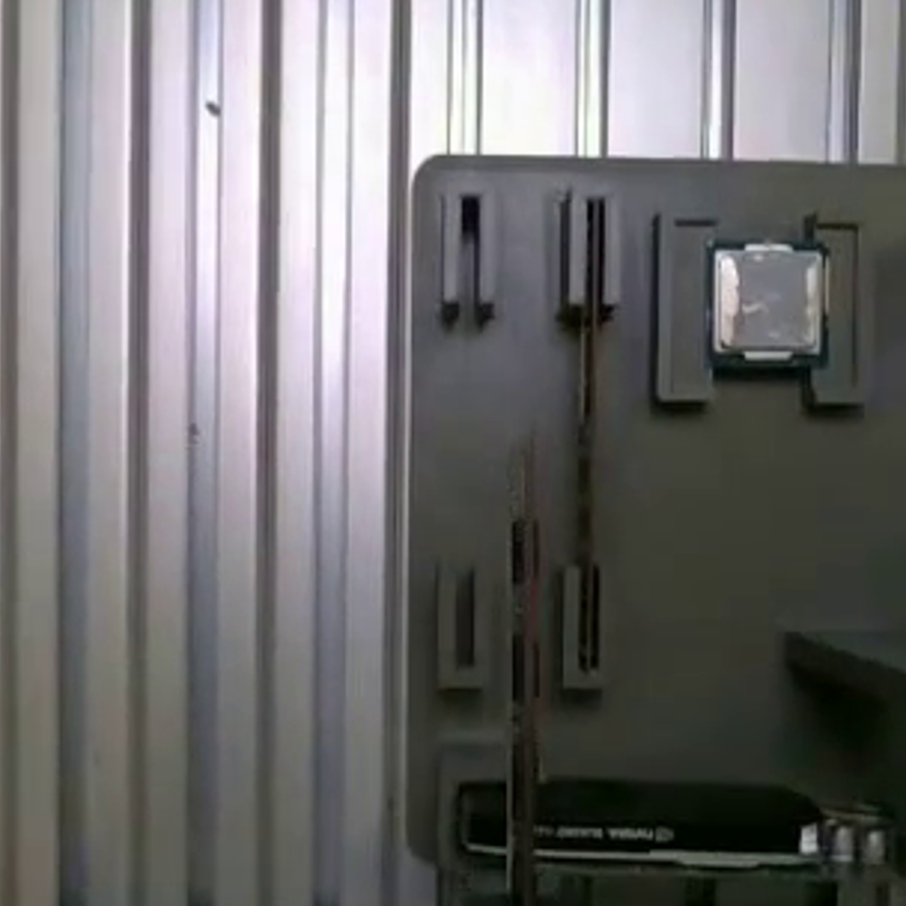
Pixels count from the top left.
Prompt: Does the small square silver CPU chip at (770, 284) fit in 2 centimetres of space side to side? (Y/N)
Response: N

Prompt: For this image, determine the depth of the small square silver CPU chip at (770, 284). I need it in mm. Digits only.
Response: 344

